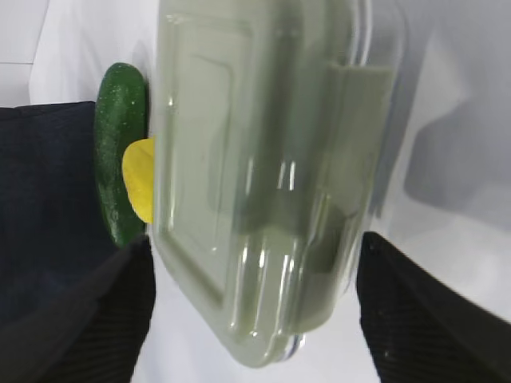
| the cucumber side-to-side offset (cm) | 9.9 left |
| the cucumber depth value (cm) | 30.8 |
